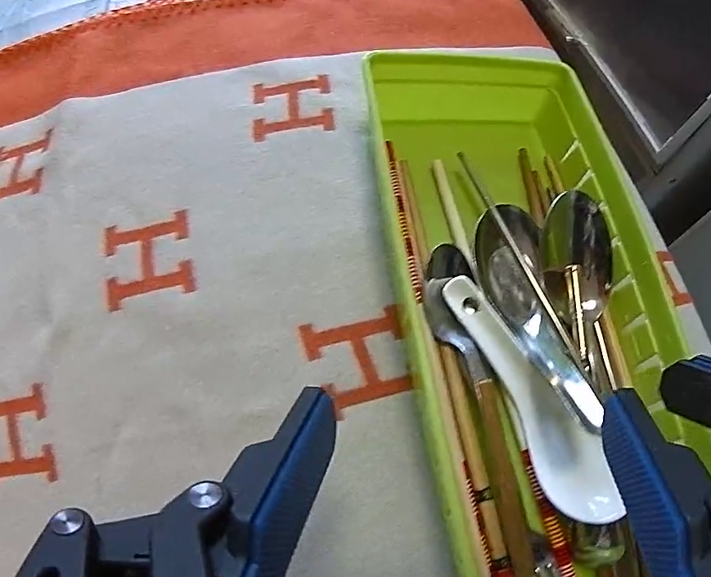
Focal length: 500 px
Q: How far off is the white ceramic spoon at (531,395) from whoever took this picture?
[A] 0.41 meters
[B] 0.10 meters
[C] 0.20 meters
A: C
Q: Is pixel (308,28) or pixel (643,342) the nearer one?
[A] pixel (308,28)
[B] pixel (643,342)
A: B
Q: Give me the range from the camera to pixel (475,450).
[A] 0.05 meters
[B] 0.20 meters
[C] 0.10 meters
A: B
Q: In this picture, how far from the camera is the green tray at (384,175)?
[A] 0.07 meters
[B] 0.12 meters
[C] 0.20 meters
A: C
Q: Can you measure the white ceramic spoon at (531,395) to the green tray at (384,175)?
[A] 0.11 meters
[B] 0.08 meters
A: A
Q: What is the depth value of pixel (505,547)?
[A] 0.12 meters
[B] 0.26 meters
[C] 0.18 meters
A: C
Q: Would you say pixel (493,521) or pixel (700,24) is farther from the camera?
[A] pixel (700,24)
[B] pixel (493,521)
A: A
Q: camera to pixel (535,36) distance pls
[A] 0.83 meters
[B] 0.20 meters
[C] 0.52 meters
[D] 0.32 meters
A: D
